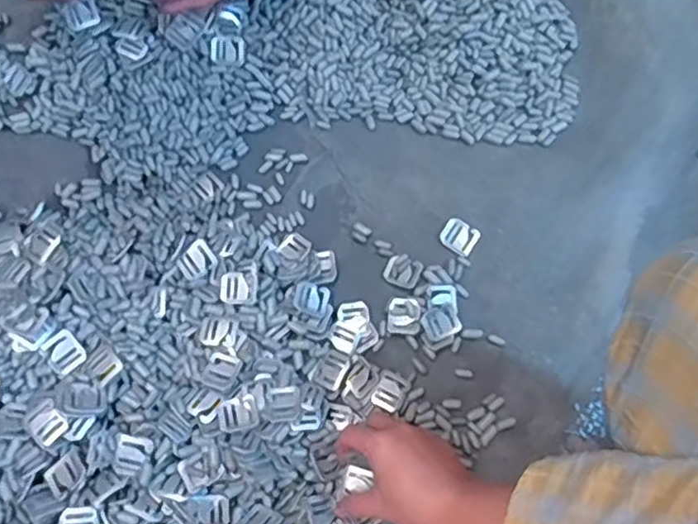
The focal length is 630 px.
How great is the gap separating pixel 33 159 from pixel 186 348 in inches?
10.53

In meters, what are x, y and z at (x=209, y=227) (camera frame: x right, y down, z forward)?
(-0.139, -0.034, 0.631)

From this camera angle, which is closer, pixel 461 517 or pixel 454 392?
pixel 461 517

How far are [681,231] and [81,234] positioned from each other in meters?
0.591

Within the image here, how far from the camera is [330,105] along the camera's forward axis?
2.275ft

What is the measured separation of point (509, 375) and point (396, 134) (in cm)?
27.9

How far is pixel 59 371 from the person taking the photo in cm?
56.6

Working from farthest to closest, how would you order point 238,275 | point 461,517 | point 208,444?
point 238,275 → point 208,444 → point 461,517

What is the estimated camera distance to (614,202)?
2.124 ft

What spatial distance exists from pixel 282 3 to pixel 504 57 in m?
0.248

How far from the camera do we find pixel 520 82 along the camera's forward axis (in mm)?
687

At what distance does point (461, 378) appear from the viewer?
1.973 ft

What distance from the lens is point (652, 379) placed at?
35.4 cm

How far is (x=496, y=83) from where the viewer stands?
683 millimetres

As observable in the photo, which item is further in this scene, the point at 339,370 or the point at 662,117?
the point at 662,117

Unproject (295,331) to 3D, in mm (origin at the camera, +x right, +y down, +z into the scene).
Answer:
(-52, 67, 609)

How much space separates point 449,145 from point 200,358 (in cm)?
33.8

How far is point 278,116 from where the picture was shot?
693 millimetres

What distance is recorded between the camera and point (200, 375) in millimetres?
582

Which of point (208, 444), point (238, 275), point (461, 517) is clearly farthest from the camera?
point (238, 275)

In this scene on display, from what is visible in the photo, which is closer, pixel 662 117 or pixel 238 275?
pixel 238 275

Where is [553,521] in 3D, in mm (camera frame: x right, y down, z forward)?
(124, 158, 384)

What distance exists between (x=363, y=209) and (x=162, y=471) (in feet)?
1.038
